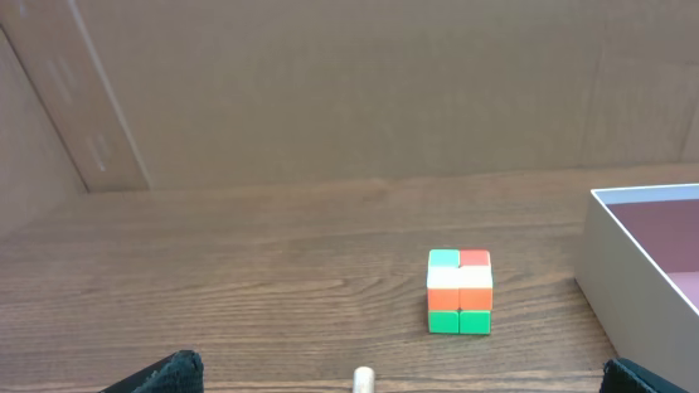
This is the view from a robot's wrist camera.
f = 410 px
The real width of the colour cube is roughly 47 mm.
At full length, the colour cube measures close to 66 mm.
